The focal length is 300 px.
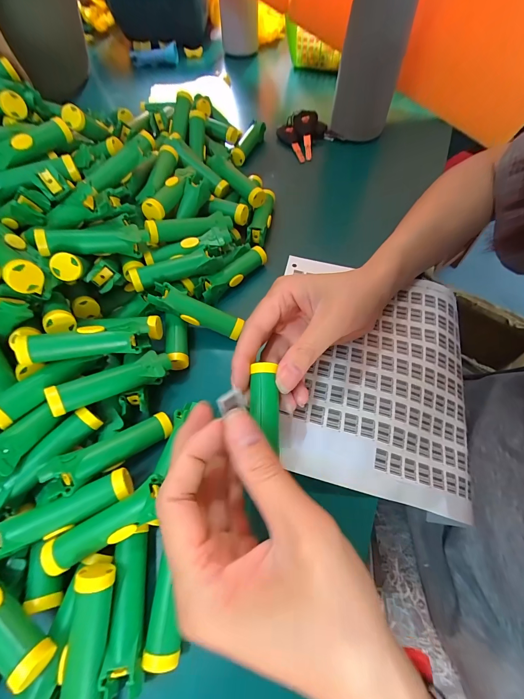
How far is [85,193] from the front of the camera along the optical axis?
23.3 cm

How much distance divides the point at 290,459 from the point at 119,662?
0.14 metres

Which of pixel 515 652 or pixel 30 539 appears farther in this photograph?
pixel 515 652

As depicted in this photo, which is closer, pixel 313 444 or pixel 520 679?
pixel 313 444

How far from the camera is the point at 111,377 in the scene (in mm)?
212

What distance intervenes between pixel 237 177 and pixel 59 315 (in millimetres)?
235

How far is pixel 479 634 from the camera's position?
25.0 centimetres

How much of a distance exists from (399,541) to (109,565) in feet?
0.88

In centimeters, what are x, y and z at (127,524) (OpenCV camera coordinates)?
(-7.7, 10.1, 17.5)

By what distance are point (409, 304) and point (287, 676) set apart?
0.28m

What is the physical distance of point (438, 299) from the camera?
0.973ft

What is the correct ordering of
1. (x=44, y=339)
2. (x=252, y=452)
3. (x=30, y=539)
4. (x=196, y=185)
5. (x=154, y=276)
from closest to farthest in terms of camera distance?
(x=252, y=452)
(x=30, y=539)
(x=44, y=339)
(x=154, y=276)
(x=196, y=185)

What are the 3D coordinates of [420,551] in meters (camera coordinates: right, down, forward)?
(0.153, 0.195, 0.293)

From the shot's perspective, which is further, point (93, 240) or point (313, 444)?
point (93, 240)

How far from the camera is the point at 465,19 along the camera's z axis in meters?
0.35

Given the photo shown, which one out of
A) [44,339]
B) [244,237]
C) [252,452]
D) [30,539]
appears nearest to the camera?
[252,452]

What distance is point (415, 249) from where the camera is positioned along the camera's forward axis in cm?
25.8

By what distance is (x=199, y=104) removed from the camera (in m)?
0.39

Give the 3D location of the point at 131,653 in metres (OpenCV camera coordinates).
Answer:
(-0.070, 0.163, 0.163)

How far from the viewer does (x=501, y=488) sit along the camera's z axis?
0.28 m

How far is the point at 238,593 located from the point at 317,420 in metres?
0.13

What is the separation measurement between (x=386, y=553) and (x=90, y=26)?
1.05 metres

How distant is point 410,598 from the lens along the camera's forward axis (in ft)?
0.93
